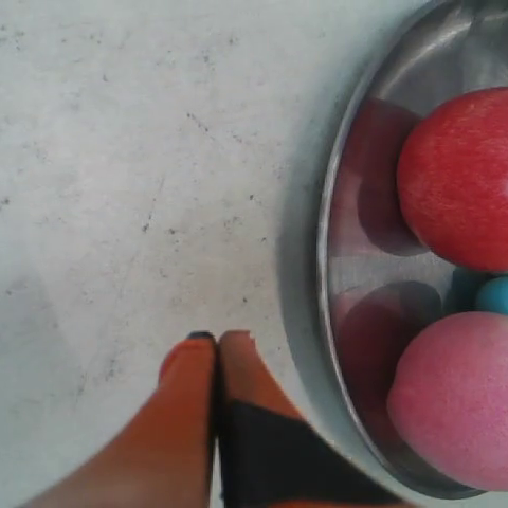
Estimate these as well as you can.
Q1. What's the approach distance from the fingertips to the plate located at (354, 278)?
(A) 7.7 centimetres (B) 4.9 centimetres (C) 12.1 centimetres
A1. (C)

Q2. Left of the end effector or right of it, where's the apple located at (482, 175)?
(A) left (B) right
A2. (B)

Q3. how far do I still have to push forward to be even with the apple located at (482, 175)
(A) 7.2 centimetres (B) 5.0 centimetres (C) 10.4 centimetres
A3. (C)

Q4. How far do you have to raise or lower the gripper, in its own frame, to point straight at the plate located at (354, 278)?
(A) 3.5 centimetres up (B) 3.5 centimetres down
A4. (B)

